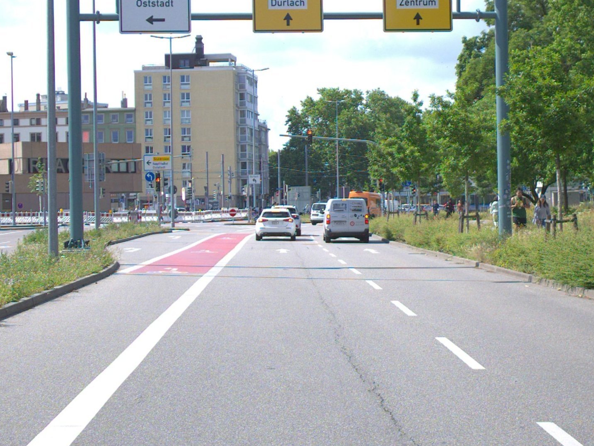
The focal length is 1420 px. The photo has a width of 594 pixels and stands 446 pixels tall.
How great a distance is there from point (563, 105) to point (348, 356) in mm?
15865

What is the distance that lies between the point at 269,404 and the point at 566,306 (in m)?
10.8

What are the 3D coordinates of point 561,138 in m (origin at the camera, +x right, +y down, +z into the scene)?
(5.32, -1.69, 28.58)

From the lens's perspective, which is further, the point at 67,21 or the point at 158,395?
the point at 67,21

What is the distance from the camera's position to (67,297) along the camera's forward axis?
70.3 ft

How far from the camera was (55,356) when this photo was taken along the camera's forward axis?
13.3 metres

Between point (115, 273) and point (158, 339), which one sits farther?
point (115, 273)

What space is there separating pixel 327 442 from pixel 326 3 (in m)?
27.3

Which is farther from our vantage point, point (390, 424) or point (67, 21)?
point (67, 21)

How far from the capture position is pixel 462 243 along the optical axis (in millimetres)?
40525

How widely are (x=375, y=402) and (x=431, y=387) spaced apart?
96 centimetres

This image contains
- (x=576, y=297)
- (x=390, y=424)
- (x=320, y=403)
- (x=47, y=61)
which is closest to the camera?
(x=390, y=424)

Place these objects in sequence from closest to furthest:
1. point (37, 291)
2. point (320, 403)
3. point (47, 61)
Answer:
point (320, 403) < point (37, 291) < point (47, 61)

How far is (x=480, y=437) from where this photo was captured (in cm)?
908

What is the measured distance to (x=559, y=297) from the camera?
73.8 ft

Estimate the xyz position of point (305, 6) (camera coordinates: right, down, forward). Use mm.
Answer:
(219, -5321, 35260)

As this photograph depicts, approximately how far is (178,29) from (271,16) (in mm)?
2305

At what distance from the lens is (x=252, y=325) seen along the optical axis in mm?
16985

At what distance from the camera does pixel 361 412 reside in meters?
10.1

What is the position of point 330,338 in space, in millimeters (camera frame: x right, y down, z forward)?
(369, 1251, 15571)

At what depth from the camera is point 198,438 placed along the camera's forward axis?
8977mm

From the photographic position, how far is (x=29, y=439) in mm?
8847

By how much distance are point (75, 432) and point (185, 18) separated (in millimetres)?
26683
